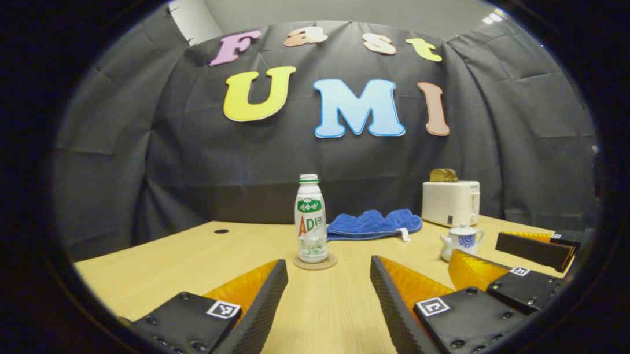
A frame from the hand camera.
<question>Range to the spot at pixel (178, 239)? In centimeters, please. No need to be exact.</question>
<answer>around 46 centimeters</answer>
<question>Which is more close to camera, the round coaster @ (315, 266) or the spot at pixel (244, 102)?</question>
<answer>the round coaster @ (315, 266)</answer>
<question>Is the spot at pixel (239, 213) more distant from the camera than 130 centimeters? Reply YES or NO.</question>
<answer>NO</answer>
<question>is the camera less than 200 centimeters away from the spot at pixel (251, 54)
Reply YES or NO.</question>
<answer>YES</answer>
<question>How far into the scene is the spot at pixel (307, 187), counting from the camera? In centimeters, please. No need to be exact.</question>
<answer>around 36 centimeters</answer>
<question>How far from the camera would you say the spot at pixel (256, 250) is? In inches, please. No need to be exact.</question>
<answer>around 17 inches</answer>
